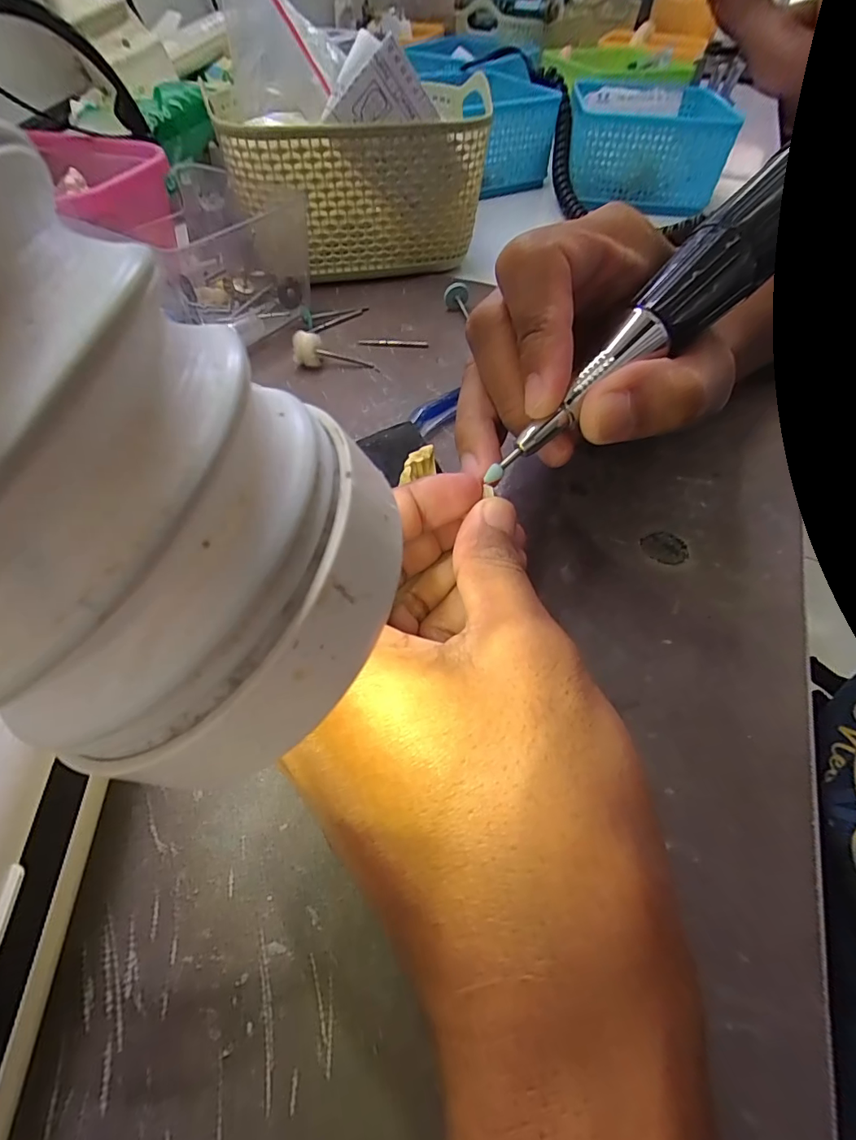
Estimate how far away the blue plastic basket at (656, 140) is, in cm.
42.8
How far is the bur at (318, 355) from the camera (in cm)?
26.8
